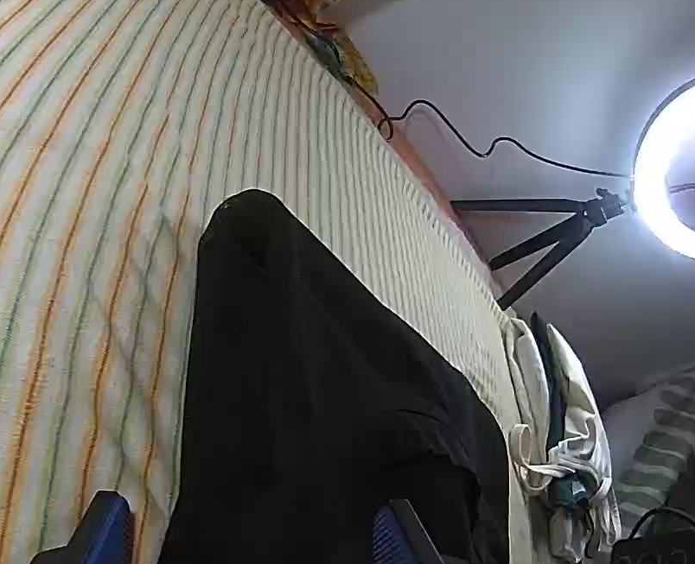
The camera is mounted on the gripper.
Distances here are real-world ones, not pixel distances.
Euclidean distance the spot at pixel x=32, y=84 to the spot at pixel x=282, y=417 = 5in.
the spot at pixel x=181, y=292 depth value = 6in.
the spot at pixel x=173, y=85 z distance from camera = 8in.
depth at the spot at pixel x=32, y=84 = 5in.
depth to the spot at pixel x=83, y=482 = 4in.
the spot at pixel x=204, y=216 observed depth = 7in.
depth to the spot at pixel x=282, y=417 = 6in.
